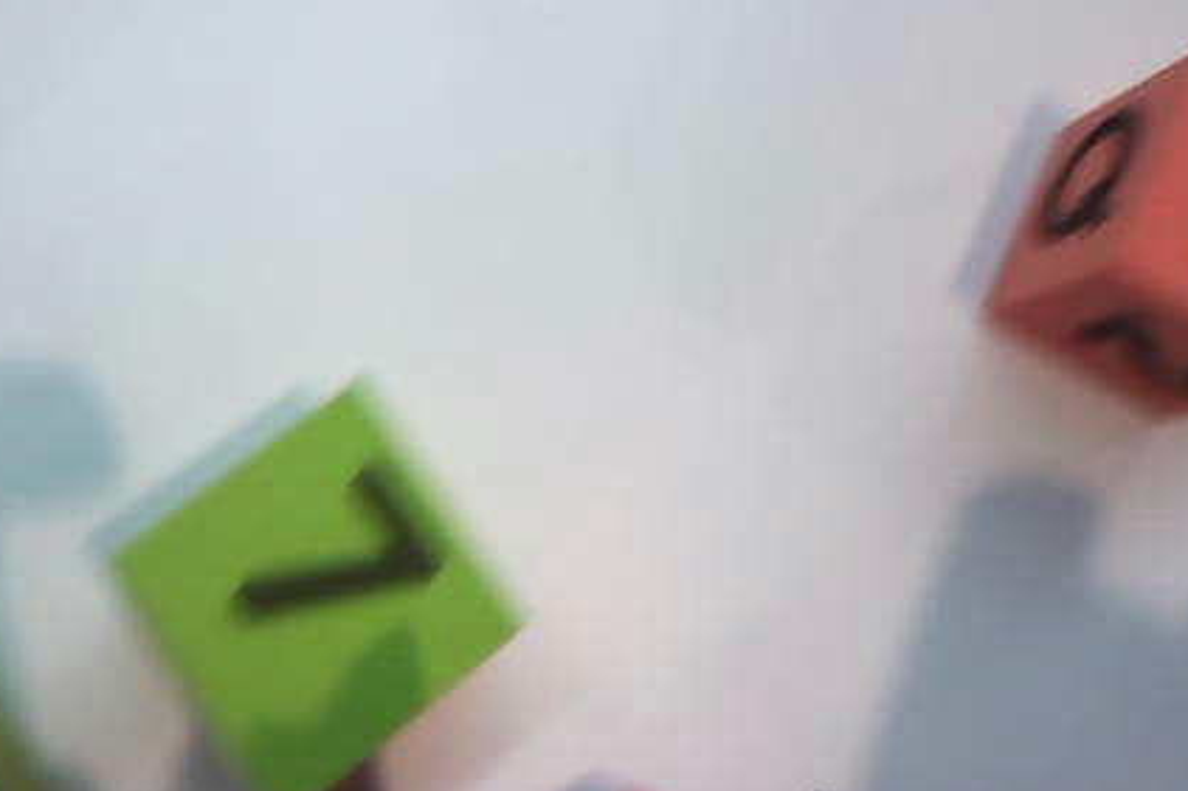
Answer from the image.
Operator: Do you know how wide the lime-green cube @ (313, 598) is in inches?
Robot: 1.9
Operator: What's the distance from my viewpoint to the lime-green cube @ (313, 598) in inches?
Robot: 8.1
